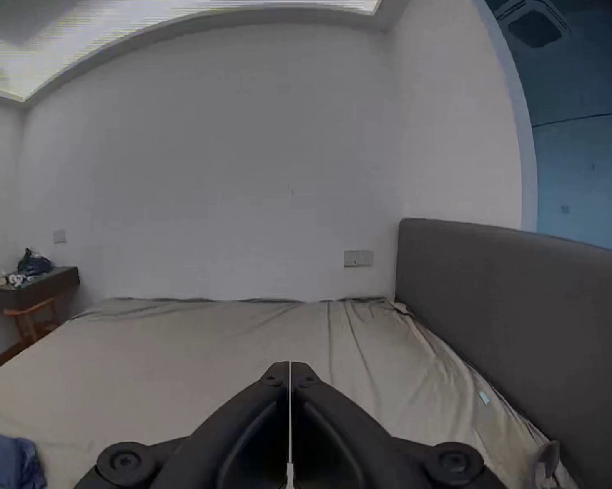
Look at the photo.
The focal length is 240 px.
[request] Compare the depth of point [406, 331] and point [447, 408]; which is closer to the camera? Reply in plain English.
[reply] Point [447, 408] is closer to the camera.
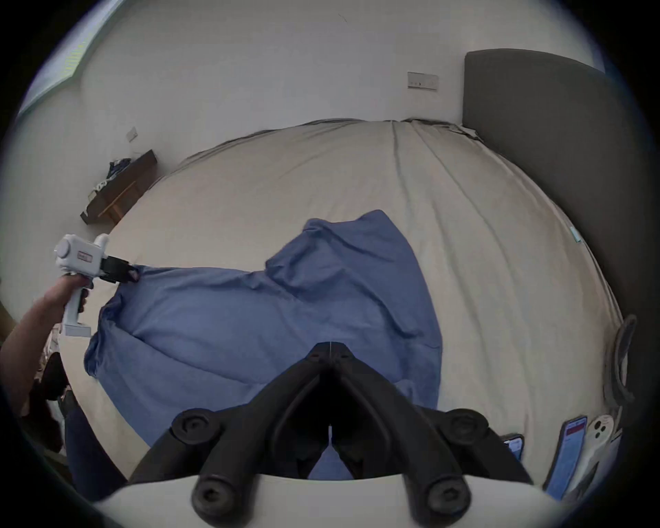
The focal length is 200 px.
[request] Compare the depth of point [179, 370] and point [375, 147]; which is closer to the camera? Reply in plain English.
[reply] Point [179, 370] is closer to the camera.
